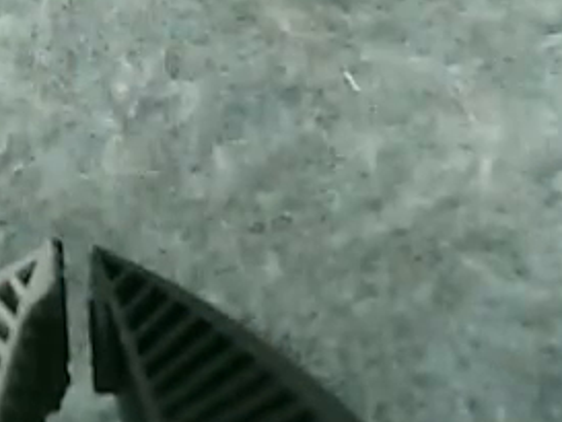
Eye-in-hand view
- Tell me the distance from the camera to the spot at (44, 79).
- approximately 0.159 meters
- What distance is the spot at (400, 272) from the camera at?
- approximately 0.155 meters
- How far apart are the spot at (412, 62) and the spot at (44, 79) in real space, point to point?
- approximately 0.064 meters
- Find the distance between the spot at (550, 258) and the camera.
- approximately 0.157 meters
